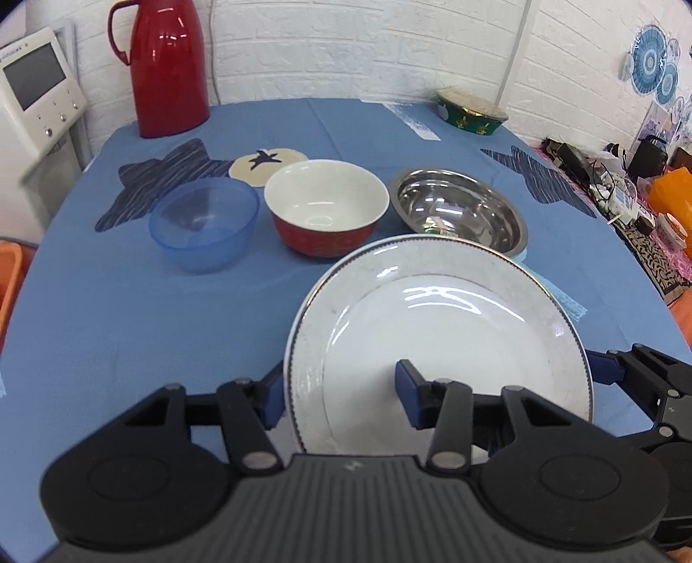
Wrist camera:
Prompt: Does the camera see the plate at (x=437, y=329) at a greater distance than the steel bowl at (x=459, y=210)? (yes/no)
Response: No

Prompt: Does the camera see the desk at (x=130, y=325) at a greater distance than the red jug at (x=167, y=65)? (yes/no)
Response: No

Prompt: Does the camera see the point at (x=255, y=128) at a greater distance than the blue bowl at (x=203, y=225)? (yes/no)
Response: Yes

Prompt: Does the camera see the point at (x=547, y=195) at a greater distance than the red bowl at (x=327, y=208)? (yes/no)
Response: Yes

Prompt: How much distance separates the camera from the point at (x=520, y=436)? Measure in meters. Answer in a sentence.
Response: The range from the camera to the point at (x=520, y=436) is 0.063 m.

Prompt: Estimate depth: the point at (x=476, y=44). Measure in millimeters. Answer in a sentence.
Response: From the viewpoint of this photo, the point at (x=476, y=44) is 546 mm away.

